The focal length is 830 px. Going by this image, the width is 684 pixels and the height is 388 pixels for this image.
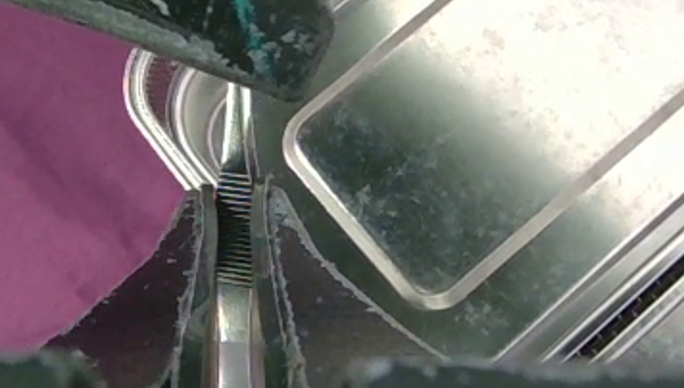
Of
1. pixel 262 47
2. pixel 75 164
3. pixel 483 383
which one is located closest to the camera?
pixel 483 383

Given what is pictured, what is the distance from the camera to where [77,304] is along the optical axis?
324 millimetres

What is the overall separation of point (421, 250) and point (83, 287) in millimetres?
133

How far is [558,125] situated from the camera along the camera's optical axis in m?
0.34

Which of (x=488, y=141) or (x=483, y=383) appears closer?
(x=483, y=383)

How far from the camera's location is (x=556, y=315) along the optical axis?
0.32 meters

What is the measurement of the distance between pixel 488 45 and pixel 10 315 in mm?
220

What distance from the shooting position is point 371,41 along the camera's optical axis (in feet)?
1.11

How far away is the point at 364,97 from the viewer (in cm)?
33.5

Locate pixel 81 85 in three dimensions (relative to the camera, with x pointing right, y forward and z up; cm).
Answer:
(-11.0, 33.9, 4.6)

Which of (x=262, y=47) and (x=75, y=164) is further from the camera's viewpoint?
(x=75, y=164)

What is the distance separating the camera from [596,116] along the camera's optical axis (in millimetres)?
336

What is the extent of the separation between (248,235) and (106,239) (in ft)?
0.73

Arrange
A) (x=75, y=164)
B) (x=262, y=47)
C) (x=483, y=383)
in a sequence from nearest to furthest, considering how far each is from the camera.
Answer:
(x=483, y=383) < (x=262, y=47) < (x=75, y=164)

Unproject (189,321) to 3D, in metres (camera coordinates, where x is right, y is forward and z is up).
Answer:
(-0.016, 0.087, -0.013)

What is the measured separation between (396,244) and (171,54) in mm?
231

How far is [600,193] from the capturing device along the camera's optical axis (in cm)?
33.1

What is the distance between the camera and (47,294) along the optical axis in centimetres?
32.4

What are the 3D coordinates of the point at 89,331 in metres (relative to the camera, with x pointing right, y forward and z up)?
(-0.026, 0.084, -0.014)

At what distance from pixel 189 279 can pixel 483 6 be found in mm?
268

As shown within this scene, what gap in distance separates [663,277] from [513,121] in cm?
8.4

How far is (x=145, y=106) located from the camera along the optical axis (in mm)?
269
